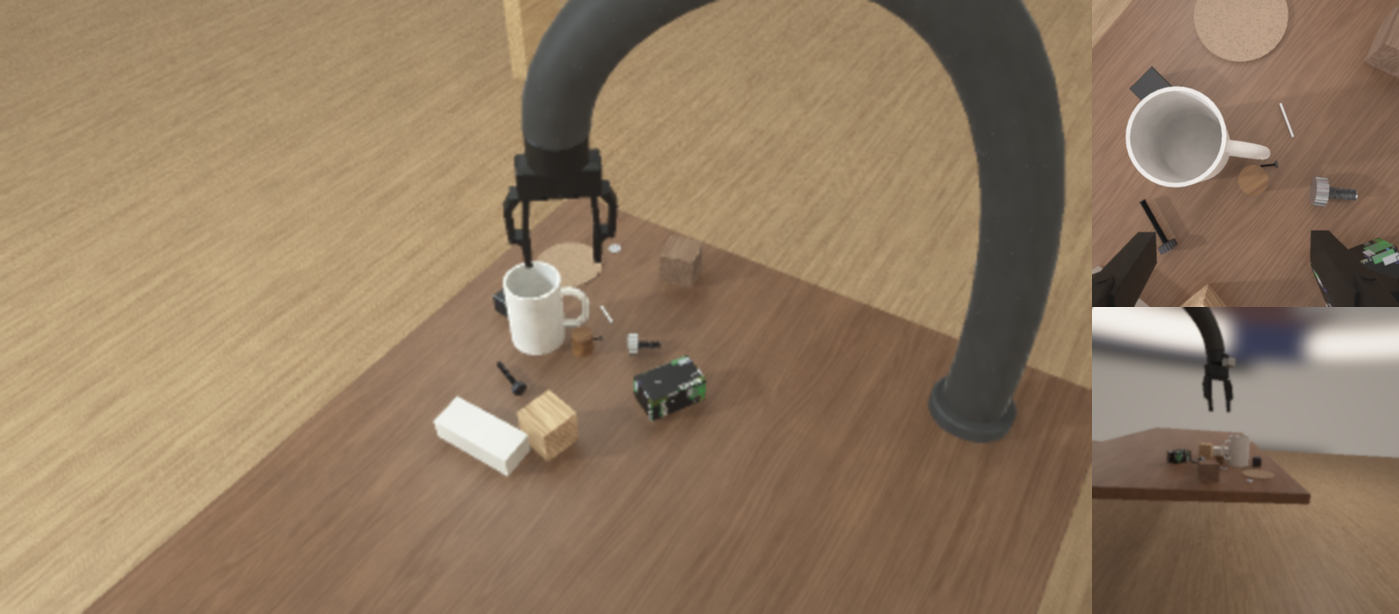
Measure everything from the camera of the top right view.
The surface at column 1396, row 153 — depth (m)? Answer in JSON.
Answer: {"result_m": 0.325}
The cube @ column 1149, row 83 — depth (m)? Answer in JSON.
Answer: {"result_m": 0.294}
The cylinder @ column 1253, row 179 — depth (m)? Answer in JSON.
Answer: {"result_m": 0.291}
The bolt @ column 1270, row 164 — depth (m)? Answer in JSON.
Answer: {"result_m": 0.318}
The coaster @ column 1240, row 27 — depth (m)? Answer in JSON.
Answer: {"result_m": 0.326}
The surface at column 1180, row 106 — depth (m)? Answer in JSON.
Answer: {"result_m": 0.276}
